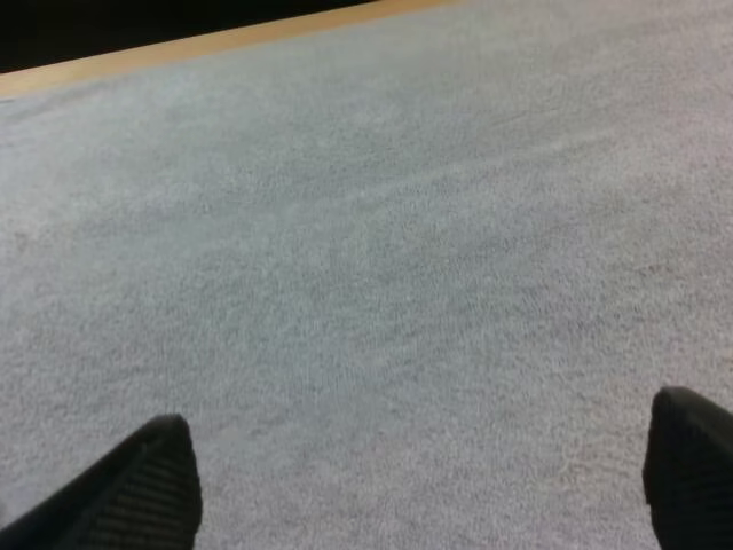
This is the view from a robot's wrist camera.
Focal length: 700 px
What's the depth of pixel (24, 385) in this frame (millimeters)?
424 millimeters

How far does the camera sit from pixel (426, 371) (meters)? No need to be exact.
0.40 meters

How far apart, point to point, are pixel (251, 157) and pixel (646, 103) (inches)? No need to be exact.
12 inches

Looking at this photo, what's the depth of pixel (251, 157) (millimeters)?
570 millimeters

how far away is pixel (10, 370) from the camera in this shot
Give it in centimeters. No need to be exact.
43 centimeters

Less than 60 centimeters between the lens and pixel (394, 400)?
yes

